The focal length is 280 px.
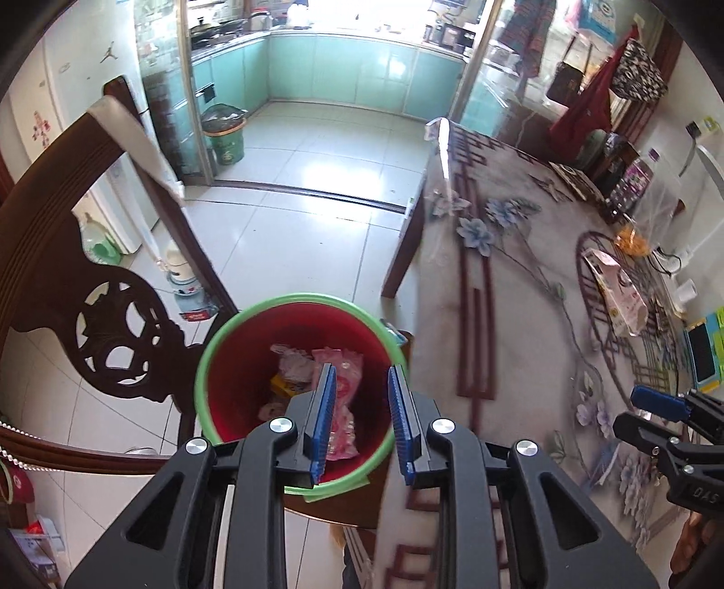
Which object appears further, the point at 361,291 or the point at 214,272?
the point at 361,291

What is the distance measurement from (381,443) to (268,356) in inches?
9.07

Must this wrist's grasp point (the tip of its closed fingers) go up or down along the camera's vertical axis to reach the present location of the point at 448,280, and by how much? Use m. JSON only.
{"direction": "up", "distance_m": 0.062}

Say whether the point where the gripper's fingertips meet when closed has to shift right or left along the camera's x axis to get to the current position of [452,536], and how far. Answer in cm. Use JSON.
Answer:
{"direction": "right", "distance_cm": 1.9}

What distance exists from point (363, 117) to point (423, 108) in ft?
1.77

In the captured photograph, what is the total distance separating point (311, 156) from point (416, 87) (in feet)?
3.88

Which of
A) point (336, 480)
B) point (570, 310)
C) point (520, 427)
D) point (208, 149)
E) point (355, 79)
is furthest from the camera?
point (355, 79)

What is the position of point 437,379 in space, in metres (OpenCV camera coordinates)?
(0.068, 0.068, 0.243)

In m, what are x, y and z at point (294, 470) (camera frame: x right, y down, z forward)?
(-0.018, 0.045, 0.064)

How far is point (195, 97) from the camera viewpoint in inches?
34.69

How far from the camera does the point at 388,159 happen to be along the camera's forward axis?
5.460 feet

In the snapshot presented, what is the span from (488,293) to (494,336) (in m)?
0.05

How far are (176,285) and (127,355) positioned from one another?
18.4 centimetres

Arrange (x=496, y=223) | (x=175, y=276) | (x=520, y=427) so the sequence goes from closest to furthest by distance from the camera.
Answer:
(x=520, y=427) → (x=496, y=223) → (x=175, y=276)

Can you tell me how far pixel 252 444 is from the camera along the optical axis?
68 mm

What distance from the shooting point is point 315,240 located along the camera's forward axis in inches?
48.91

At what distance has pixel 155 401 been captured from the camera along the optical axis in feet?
1.04

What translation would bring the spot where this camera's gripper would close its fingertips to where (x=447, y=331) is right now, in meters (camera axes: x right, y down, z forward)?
(0.084, -0.009, 0.135)

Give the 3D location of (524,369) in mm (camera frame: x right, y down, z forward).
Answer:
(172, 68, 254)

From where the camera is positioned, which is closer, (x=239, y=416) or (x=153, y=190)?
(x=153, y=190)

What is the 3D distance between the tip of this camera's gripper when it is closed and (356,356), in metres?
0.26

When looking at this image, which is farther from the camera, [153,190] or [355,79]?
[355,79]

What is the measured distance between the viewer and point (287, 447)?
0.239ft

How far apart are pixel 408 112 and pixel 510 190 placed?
2202mm

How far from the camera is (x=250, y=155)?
5.079ft

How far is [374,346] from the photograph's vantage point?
0.34m

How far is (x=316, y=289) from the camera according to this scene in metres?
1.12
